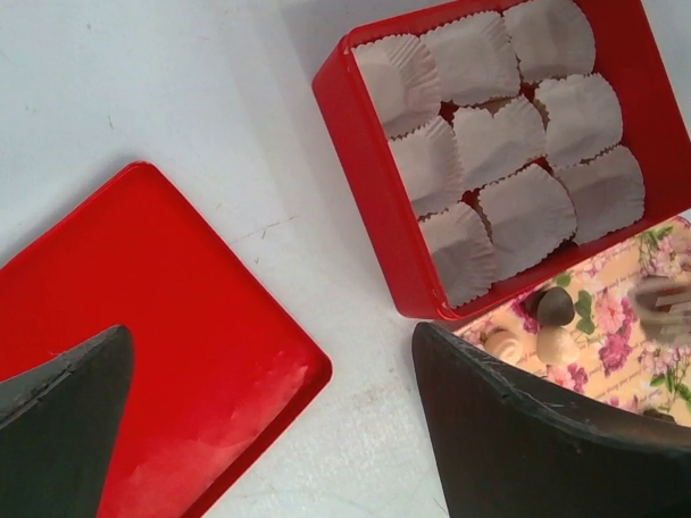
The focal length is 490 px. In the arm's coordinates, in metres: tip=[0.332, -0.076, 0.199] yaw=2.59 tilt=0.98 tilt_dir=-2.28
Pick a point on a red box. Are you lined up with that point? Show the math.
Red box: pixel (630, 67)
Where the gripper would land if it went straight down: (210, 322)
Gap right in the image ≈ 0.328 m
Gap up in the image ≈ 0.200 m
Image right, in the arm's axes = (cos(yaw), sin(yaw)) = (cos(2.59), sin(2.59)) = (-0.852, 0.524)
Image up, in the arm's axes = (-sin(yaw), cos(yaw)) = (-0.524, -0.852)
Move = gap right × image right + gap up × image up = 0.328 × (-0.852, 0.524) + 0.200 × (-0.524, -0.852) = (-0.384, 0.001) m
Target = tip + move = (0.332, -0.076) + (-0.384, 0.001) = (-0.052, -0.075) m
Length of the move = √((-0.384)² + 0.001²) = 0.384 m
Lined up (within 0.02 m)? 0.384 ≥ 0.02, so no
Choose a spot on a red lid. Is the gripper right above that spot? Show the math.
Red lid: pixel (131, 266)
Where the gripper would land if it went straight down: (210, 322)
Gap right in the image ≈ -0.053 m
Gap up in the image ≈ 0.037 m
Image right, in the arm's axes = (cos(yaw), sin(yaw)) = (cos(2.59), sin(2.59)) = (-0.852, 0.524)
Image up, in the arm's axes = (-sin(yaw), cos(yaw)) = (-0.524, -0.852)
Move = gap right × image right + gap up × image up = -0.053 × (-0.852, 0.524) + 0.037 × (-0.524, -0.852) = (0.026, -0.059) m
Target = tip + move = (0.332, -0.076) + (0.026, -0.059) = (0.358, -0.135) m
Length of the move = √(0.026² + (-0.059)²) = 0.064 m
Lined up (within 0.02 m)? 0.064 ≥ 0.02, so no
